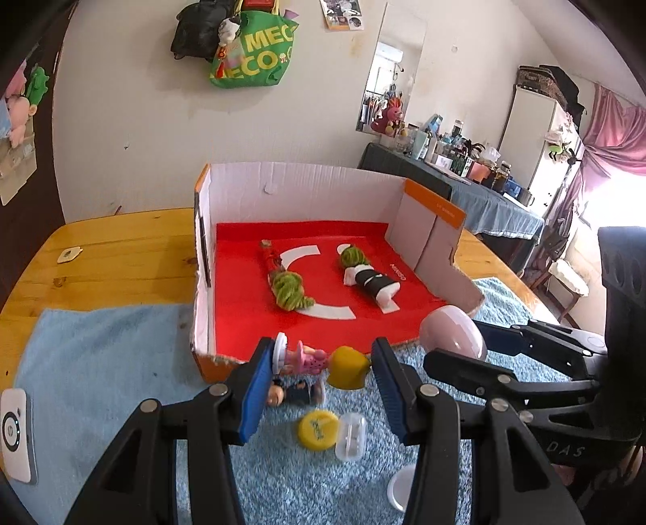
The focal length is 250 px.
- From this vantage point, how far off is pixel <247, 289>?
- 233 mm.
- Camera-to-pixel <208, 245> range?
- 222 mm from the camera.
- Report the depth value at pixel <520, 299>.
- About 326 mm.
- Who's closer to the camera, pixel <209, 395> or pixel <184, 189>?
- Pixel <209, 395> is nearer the lens.
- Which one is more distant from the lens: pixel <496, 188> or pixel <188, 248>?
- Farther: pixel <496, 188>
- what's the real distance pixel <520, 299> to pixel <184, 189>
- approx 1309 mm
